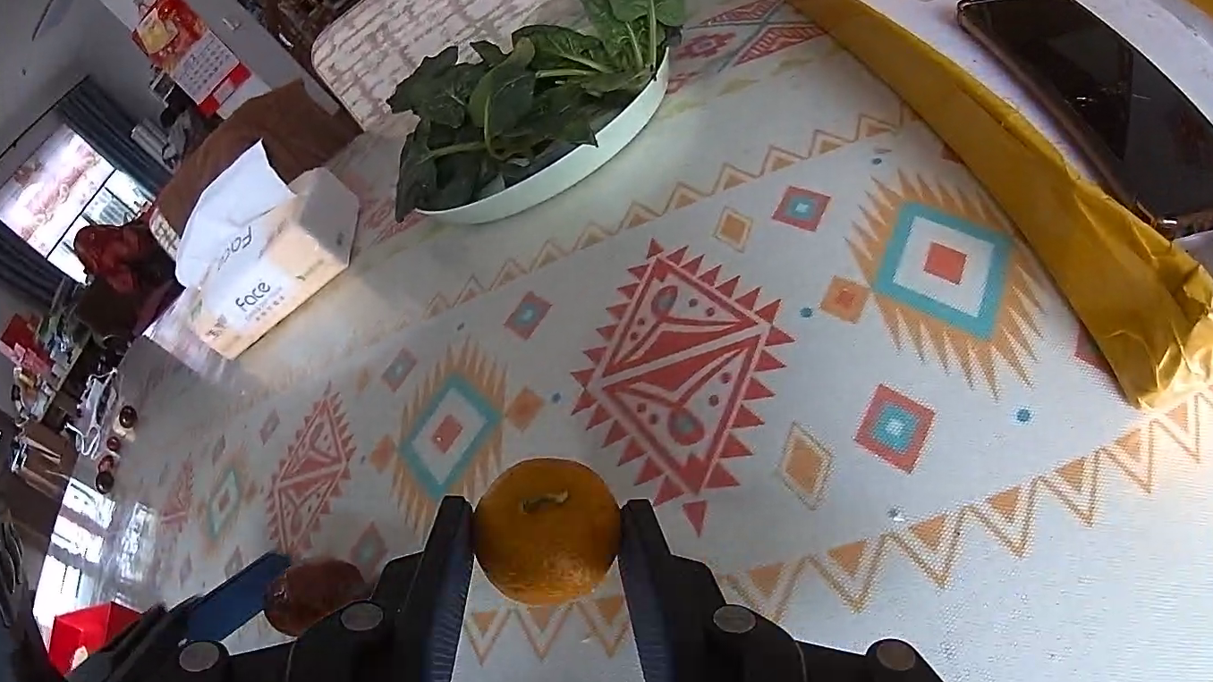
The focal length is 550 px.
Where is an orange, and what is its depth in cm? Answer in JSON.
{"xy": [546, 521], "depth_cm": 10.9}
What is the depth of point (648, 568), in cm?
9.1
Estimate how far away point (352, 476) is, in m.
0.23
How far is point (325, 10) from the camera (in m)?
2.88
